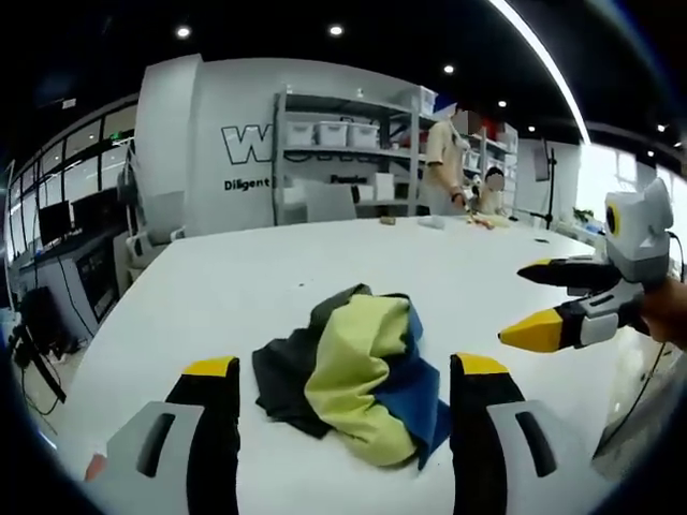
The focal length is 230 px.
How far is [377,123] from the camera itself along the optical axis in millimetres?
2713

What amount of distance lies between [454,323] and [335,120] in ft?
9.135

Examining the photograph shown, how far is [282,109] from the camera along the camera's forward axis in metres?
1.641

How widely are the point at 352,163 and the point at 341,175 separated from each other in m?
0.219

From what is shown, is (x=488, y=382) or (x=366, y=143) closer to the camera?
(x=488, y=382)

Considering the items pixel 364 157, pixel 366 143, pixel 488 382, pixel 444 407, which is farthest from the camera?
pixel 364 157

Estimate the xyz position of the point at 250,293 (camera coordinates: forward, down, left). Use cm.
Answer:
(43.7, 7.5, 20.2)

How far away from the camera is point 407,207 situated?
2664 mm

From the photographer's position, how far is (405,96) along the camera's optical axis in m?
2.440

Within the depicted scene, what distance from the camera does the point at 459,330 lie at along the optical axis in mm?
332

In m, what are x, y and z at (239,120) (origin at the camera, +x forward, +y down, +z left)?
(1.999, -1.524, 1.212)

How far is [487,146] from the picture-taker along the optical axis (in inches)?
124.51

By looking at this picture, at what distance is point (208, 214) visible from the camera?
2170 mm

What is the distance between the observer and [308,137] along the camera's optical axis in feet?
6.279

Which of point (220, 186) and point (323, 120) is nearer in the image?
point (220, 186)

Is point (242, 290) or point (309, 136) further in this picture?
point (309, 136)

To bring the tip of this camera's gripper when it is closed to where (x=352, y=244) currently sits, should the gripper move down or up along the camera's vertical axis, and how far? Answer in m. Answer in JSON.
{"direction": "up", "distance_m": 0.095}

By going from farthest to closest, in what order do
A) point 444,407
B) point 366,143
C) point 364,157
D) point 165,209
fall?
point 364,157
point 366,143
point 165,209
point 444,407

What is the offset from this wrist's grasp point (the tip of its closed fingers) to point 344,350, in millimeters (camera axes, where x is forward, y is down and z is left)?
(85, 40, 2)

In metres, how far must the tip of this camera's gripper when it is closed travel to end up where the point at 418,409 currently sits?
0.134

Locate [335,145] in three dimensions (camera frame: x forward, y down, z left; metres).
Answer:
(1.993, -1.069, 0.125)

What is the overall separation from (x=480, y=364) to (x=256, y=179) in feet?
8.688

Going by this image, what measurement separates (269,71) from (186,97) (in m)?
1.037

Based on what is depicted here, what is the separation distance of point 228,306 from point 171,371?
18.4 centimetres

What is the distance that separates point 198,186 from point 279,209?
110.9 centimetres

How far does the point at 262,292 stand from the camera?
17.51 inches

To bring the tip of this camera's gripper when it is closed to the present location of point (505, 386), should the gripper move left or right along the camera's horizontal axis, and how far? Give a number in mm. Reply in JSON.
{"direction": "right", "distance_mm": 70}
